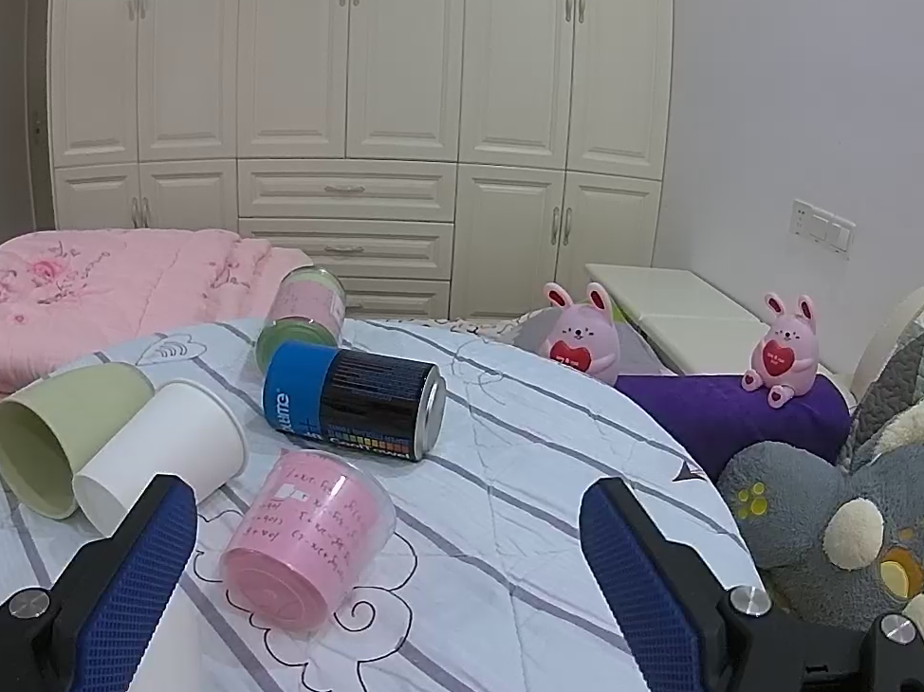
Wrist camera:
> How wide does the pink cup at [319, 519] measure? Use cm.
5.6 centimeters
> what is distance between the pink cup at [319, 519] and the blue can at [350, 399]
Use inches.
4.9 inches
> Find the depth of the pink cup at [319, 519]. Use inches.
9.6 inches
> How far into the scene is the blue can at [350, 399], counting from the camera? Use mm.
363 millimeters
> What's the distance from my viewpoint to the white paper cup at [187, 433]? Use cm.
30.0 centimeters
